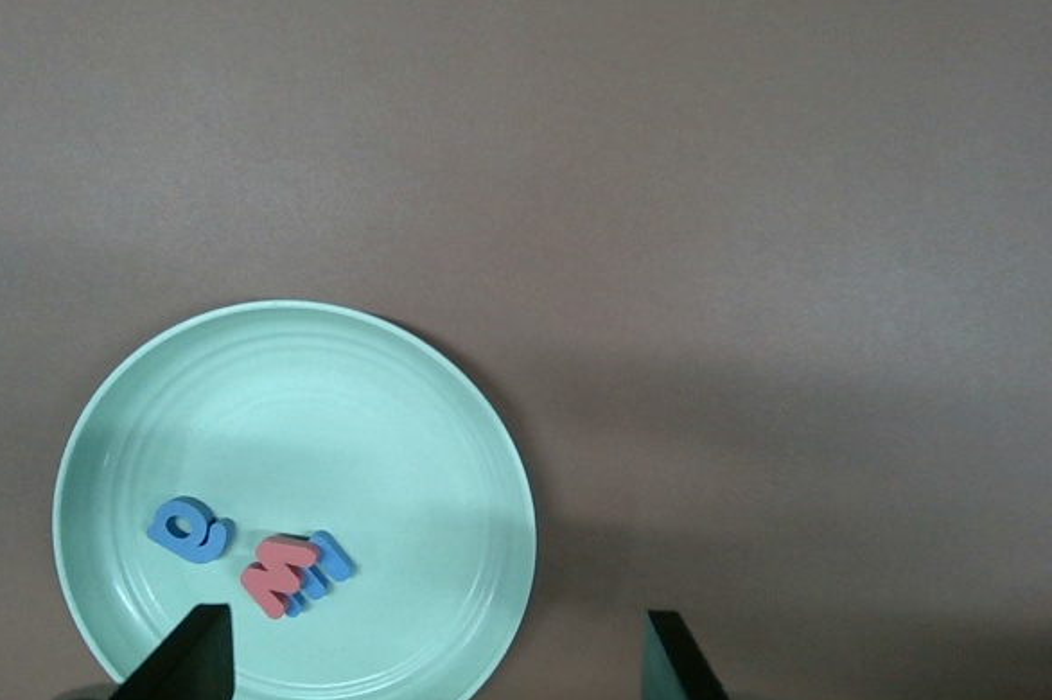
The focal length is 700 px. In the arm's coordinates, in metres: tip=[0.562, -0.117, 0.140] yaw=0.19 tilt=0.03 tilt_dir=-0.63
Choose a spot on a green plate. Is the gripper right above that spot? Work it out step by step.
Green plate: pixel (444, 463)
Where the gripper would land: (454, 489)
Gap right in the picture ≈ -0.005 m
Gap up in the picture ≈ 0.012 m
Picture right, in the arm's axes = (cos(yaw), sin(yaw)) = (cos(0.19), sin(0.19)) = (0.982, 0.189)
Picture up, in the arm's axes = (-sin(yaw), cos(yaw)) = (-0.189, 0.982)
Move = gap right × picture right + gap up × picture up = -0.005 × (0.982, 0.189) + 0.012 × (-0.189, 0.982) = (-0.007, 0.011) m
Target = tip + move = (0.562, -0.117) + (-0.007, 0.011) = (0.555, -0.106) m
Length of the move = √((-0.007)² + 0.011²) = 0.013 m
Lined up (within 0.02 m)? 0.013 < 0.02, so yes
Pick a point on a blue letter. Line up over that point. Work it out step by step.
Blue letter: pixel (327, 562)
Where the gripper would land: (454, 489)
Gap right in the picture ≈ -0.057 m
Gap up in the picture ≈ -0.030 m
Picture right, in the arm's axes = (cos(yaw), sin(yaw)) = (cos(0.19), sin(0.19)) = (0.982, 0.189)
Picture up, in the arm's axes = (-sin(yaw), cos(yaw)) = (-0.189, 0.982)
Move = gap right × picture right + gap up × picture up = -0.057 × (0.982, 0.189) + (-0.030) × (-0.189, 0.982) = (-0.050, -0.040) m
Target = tip + move = (0.562, -0.117) + (-0.050, -0.040) = (0.512, -0.157) m
Length of the move = √((-0.050)² + (-0.040)²) = 0.064 m
Lined up before the move (within 0.02 m)? 0.064 ≥ 0.02, so no
